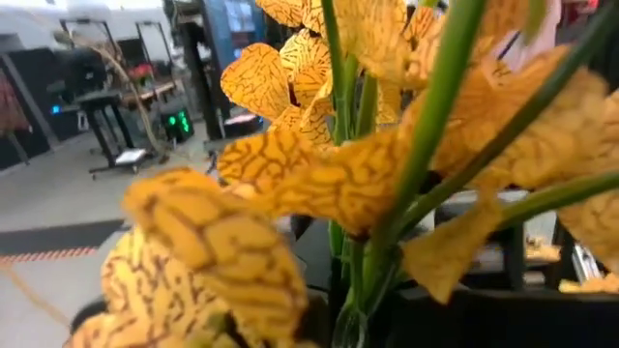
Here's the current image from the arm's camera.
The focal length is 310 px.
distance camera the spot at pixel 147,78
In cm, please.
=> About 490.2 centimetres.
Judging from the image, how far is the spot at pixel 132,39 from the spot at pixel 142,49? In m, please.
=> About 0.200 metres.
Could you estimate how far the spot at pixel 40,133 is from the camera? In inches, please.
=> About 200.6 inches.
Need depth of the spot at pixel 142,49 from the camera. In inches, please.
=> About 196.4 inches.
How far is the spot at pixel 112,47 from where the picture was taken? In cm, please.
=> About 460.5 centimetres.
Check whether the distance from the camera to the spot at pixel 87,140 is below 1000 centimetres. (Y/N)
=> Y.
